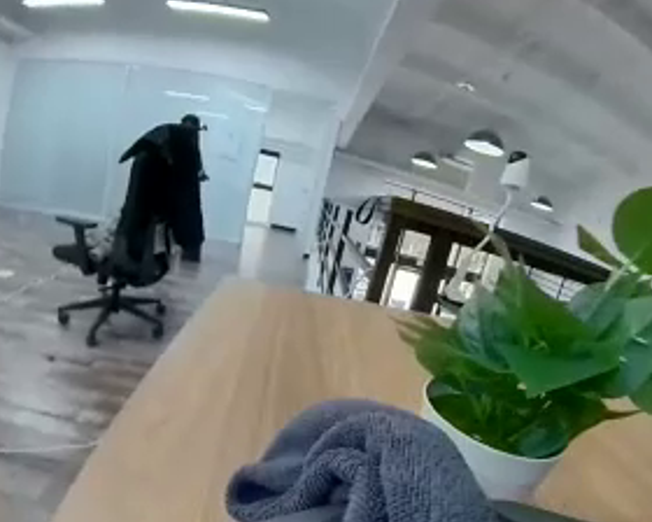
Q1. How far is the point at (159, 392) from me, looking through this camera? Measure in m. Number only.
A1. 0.33

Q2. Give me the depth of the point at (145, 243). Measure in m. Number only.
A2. 1.85

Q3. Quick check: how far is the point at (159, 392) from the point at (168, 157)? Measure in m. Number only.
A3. 1.62

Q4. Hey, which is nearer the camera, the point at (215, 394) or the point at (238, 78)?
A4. point at (215, 394)

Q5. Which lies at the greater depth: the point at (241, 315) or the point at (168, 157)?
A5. point at (168, 157)

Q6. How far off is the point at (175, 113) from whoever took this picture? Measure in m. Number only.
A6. 4.81

